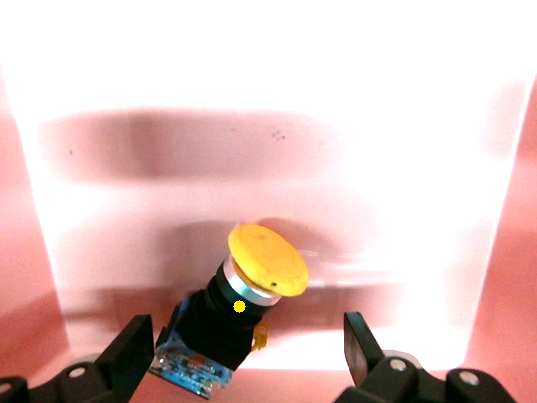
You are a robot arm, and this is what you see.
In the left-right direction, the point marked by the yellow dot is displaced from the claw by 2mm to the left.
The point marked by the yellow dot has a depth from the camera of 135mm.
